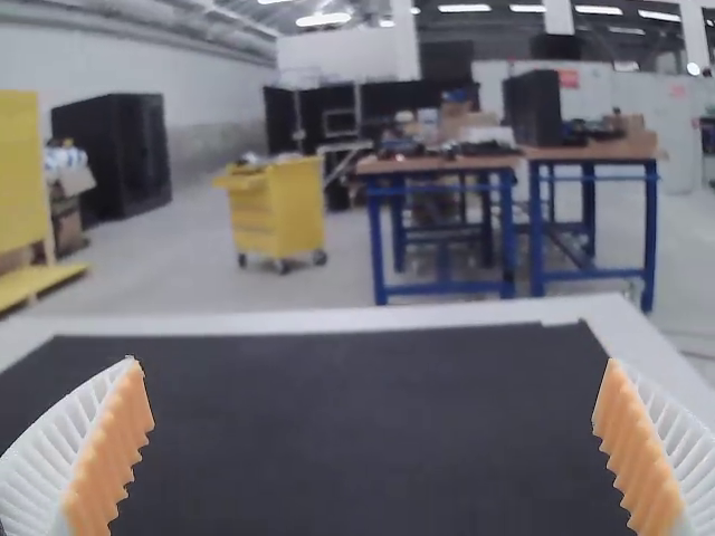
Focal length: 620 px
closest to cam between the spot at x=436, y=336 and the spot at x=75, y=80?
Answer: the spot at x=436, y=336
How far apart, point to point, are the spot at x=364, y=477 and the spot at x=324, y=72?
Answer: approx. 6.87 m
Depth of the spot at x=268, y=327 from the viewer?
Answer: approx. 1.10 m
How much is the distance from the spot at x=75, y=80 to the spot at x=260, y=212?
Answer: approx. 3.38 m
